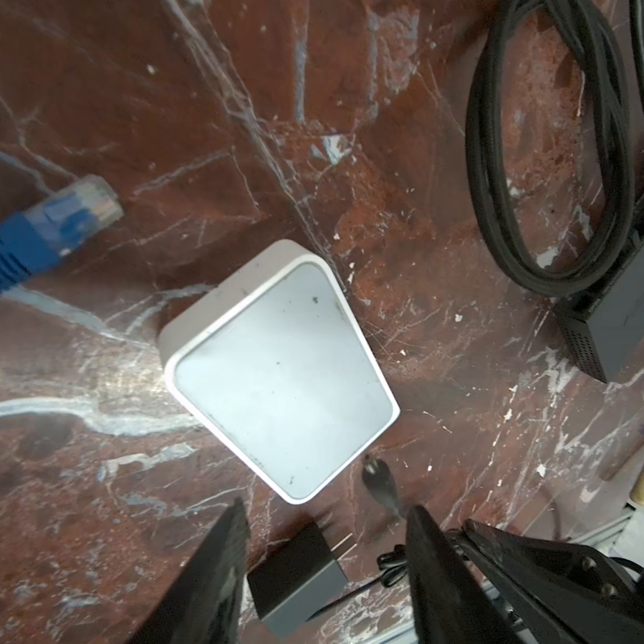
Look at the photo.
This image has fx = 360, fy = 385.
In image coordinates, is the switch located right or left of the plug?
left

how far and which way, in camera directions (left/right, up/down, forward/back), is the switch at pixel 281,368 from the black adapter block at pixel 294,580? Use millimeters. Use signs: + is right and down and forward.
[0, -117, -59]

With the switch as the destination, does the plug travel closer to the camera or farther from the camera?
closer

